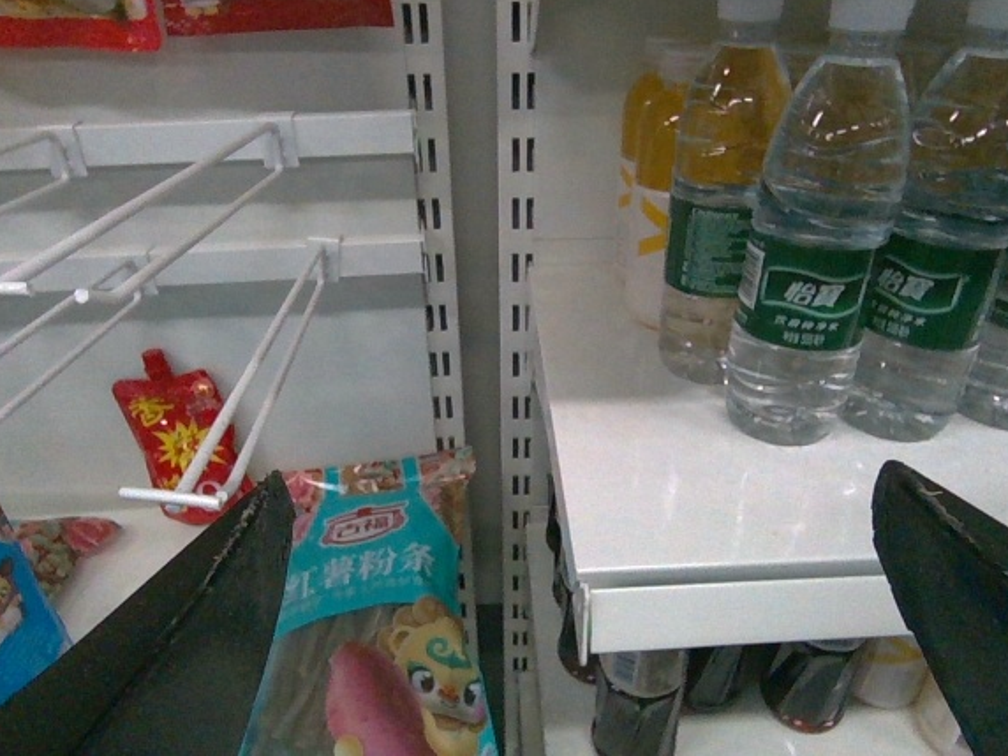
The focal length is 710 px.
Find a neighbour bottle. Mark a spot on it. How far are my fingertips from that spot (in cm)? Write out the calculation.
Where the fingertips would meet: at (576, 514), depth ≈ 10.0 cm
Neighbour bottle: at (834, 178), depth ≈ 31.8 cm
Forward = object depth - fingertip depth = 31.8 - 10.0 = 21.8 cm
Right of the fingertips ≈ 13.4 cm
Down from the fingertips ≈ -10.1 cm
Straight-line distance = √(forward² + right² + down²) = √(21.8² + 13.4² + (-10.1)²) = 27.5 cm
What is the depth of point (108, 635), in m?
0.070
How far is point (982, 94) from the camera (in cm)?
31.6
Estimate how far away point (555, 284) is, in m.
0.572
